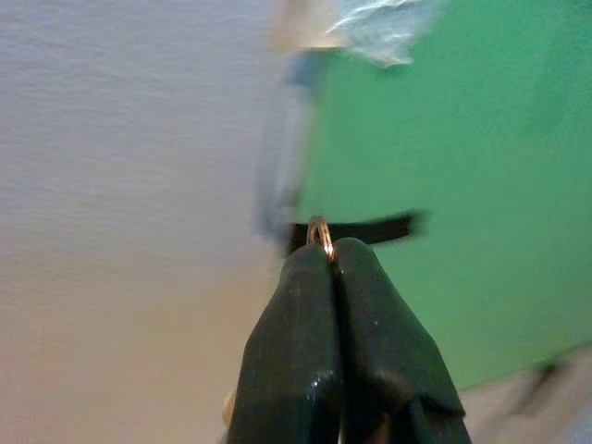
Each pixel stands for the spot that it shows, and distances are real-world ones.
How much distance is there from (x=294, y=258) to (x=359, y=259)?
0.015 metres

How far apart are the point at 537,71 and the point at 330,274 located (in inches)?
5.90

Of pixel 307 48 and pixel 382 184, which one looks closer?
pixel 307 48

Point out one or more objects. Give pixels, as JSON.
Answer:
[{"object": "gold key ring", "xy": [320, 233]}]

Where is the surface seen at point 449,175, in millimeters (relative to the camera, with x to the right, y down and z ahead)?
(71, -22, 178)

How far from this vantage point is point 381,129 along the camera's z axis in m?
0.150

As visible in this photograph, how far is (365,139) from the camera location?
5.88 inches

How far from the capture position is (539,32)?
0.151 metres

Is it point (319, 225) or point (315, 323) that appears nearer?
point (315, 323)

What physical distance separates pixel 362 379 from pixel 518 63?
15.7cm

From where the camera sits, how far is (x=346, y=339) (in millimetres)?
64

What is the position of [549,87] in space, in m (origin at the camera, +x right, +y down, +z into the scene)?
(0.114, -0.061, 0.170)

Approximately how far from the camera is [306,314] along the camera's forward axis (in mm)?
64

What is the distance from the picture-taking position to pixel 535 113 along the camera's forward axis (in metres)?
0.176

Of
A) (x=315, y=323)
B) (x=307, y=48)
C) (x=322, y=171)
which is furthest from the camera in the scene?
(x=322, y=171)

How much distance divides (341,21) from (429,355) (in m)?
0.106

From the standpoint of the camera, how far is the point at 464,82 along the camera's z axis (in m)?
0.152

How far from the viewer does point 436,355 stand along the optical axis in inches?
2.46
